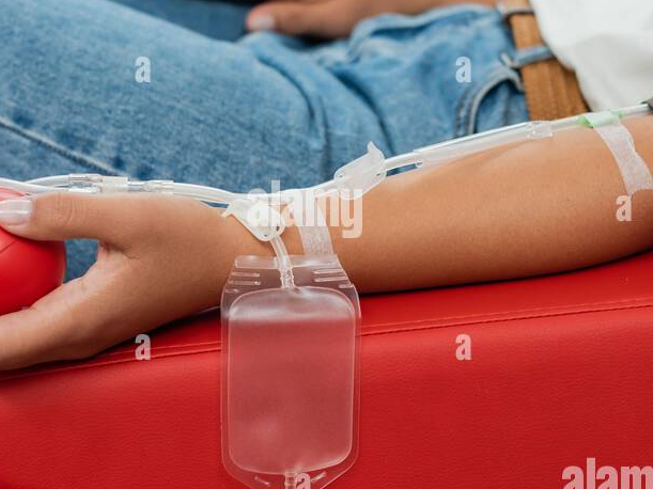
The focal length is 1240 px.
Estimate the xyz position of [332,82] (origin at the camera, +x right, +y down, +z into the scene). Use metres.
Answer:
(0.00, -0.12, 0.94)

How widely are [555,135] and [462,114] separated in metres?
0.12

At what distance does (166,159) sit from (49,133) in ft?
0.26

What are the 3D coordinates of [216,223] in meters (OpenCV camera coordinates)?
(-0.07, -0.01, 0.75)

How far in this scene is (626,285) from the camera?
774mm

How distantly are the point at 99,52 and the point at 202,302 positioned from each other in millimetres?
213

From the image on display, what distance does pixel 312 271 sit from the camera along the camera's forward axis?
2.46 feet

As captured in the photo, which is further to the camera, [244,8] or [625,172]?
[244,8]

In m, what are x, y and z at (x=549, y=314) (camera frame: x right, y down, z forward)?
(0.14, 0.04, 0.75)

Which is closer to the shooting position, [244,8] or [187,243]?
[187,243]

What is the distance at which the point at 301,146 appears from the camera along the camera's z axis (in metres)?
0.88

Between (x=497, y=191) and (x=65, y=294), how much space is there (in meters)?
0.27

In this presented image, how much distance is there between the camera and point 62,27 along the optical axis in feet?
2.86

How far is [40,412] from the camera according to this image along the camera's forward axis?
74 cm

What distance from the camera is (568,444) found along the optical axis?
0.76 m

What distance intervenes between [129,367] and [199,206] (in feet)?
0.34

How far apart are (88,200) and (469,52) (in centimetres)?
38

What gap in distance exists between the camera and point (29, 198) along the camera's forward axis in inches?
27.5

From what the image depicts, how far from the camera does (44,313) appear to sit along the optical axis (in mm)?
704

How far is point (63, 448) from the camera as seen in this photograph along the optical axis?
75cm
